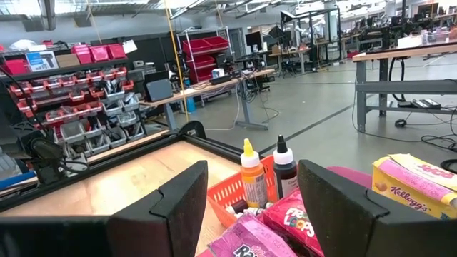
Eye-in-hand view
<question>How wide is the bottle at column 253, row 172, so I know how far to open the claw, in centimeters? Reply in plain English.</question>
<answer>The bottle at column 253, row 172 is roughly 3.4 cm across.</answer>
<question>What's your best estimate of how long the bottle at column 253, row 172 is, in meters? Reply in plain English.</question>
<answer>In the real world, the longest dimension of the bottle at column 253, row 172 is about 0.108 m.</answer>
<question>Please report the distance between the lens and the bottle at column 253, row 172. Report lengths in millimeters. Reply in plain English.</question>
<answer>Relative to the camera, the bottle at column 253, row 172 sits at a depth of 336 mm.</answer>
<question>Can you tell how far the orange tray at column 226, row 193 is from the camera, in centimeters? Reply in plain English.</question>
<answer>The distance between the lens and the orange tray at column 226, row 193 is 36.5 cm.</answer>
